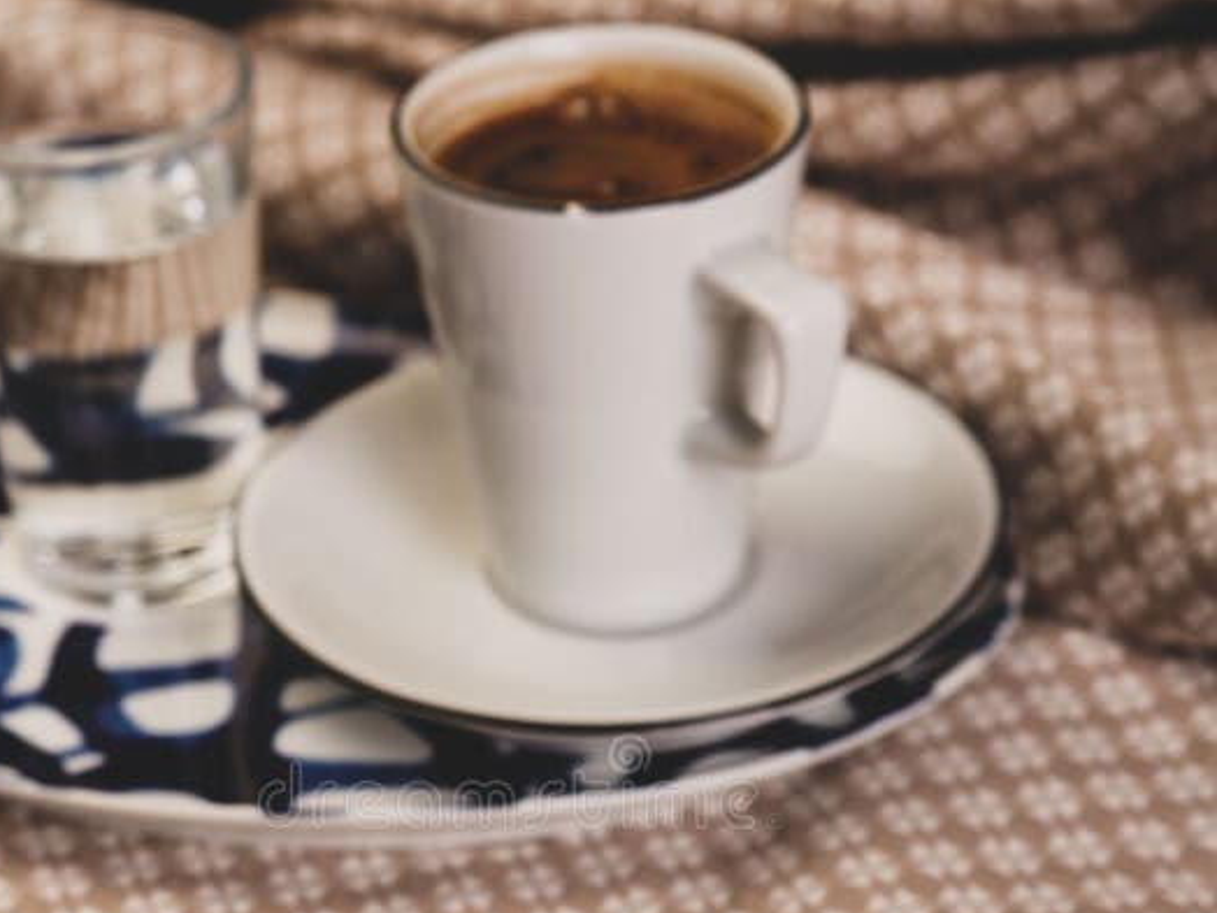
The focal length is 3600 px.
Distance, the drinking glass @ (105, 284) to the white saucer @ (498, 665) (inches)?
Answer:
3.3 inches.
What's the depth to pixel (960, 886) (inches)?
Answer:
19.2 inches.
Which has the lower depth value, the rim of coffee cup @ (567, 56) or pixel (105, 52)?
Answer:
The rim of coffee cup @ (567, 56).
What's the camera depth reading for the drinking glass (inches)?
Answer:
20.7 inches.
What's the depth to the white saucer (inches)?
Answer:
19.8 inches.
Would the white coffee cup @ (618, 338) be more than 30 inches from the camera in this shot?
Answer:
No.
